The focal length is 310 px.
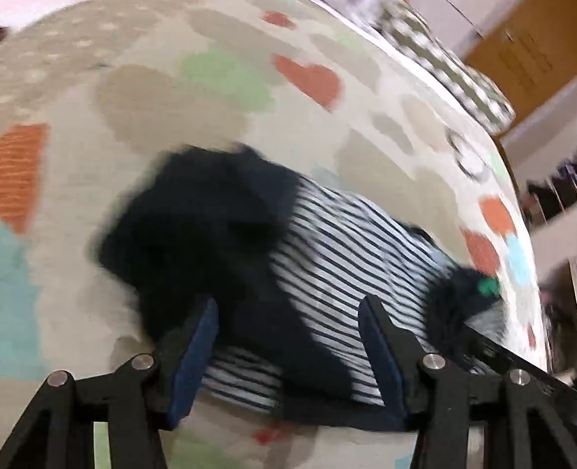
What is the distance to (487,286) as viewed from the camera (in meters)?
0.239

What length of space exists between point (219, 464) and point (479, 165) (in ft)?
1.835

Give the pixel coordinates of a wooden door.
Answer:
(540,35)

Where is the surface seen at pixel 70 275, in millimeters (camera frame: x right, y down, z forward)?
(-111, 22, 127)

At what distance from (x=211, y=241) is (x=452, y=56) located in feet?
2.539

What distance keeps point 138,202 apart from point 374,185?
21.6 cm

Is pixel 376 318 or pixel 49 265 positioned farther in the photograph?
pixel 49 265

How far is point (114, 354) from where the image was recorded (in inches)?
4.81

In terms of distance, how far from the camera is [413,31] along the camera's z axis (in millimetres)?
532

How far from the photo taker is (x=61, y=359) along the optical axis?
0.352ft

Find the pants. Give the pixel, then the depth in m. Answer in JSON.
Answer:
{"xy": [331, 266], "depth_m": 0.184}

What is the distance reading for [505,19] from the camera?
163.5 centimetres

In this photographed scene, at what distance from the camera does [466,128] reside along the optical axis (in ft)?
1.809

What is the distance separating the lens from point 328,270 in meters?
0.183

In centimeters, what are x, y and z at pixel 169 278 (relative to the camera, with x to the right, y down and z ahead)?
(-5.3, 2.0, 12.9)

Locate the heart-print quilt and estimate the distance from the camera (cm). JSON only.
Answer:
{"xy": [141, 106], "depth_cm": 19.4}

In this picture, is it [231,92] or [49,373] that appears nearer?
[49,373]

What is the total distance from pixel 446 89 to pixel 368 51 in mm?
288

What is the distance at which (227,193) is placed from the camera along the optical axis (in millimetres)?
145

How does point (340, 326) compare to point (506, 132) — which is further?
point (506, 132)
